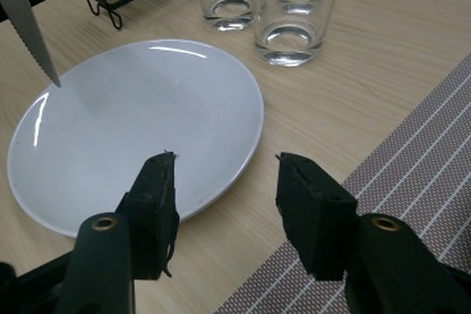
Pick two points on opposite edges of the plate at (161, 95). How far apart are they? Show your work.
Real size ≈ 19.7 cm
Edges: (8, 154), (263, 115)
Size in the image = √((263 - 8)² + (154 - 115)²) = 258 px
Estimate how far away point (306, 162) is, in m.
0.086
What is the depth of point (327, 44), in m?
0.279
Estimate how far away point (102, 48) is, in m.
0.335
